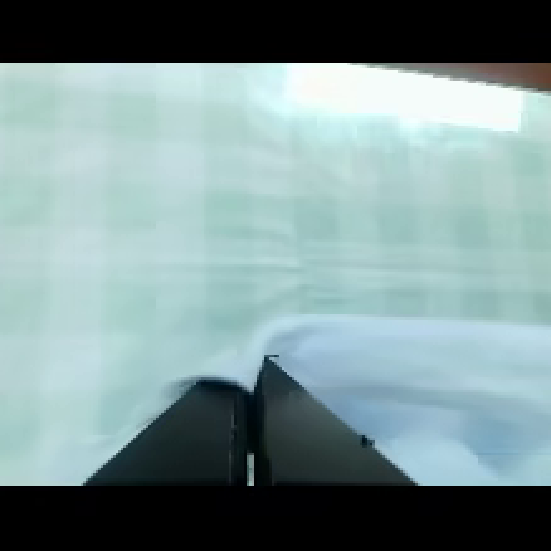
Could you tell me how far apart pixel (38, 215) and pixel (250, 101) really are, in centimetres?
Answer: approx 19.9 cm
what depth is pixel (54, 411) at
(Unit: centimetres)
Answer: That's 39.9 cm.
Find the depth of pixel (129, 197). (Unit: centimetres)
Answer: 45.5 cm from the camera.
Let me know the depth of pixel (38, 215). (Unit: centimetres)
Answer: Around 42.9 cm.
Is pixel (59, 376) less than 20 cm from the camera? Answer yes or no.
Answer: No
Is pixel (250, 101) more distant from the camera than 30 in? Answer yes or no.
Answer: No
